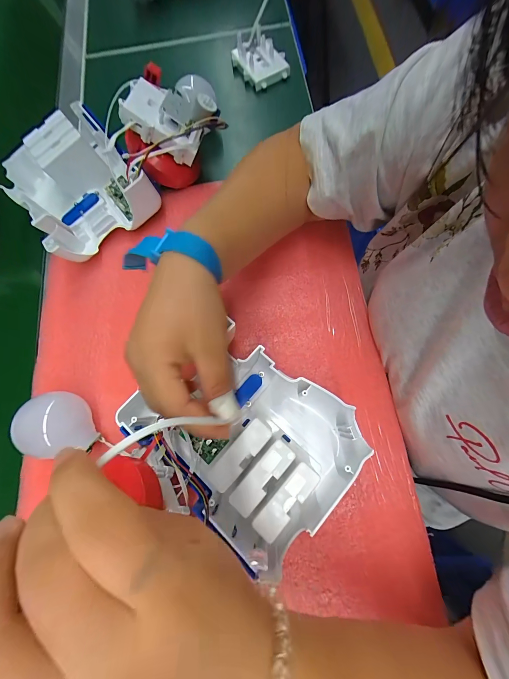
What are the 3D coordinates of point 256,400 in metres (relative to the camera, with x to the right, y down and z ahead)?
(0.001, 0.060, 0.259)

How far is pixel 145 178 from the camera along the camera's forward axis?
0.951 ft

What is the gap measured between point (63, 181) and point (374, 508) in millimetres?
498

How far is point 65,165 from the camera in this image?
0.30 metres

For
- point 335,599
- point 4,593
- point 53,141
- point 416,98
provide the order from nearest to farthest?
1. point 4,593
2. point 416,98
3. point 335,599
4. point 53,141

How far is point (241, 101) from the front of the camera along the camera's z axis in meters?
0.38

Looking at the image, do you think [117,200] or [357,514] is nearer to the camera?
[357,514]

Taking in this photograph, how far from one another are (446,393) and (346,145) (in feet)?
0.71

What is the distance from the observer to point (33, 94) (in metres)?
0.79

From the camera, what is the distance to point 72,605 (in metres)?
0.07

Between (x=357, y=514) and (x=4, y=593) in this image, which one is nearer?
(x=4, y=593)

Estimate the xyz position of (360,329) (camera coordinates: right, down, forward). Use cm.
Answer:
(11.6, -1.1, 28.6)

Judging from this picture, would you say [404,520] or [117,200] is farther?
[117,200]

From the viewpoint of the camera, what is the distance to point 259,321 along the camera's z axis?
297 millimetres

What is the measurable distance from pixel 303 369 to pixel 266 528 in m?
0.14

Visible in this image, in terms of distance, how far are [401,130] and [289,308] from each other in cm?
17.2

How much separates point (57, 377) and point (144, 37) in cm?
53.9

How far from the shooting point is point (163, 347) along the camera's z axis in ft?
0.50

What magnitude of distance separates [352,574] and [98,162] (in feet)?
1.72

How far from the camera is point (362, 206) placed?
9.48 inches

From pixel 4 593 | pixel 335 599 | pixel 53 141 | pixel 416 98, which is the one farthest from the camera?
pixel 53 141

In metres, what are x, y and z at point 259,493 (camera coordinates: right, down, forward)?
(0.004, 0.114, 0.195)

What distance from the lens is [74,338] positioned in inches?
12.02
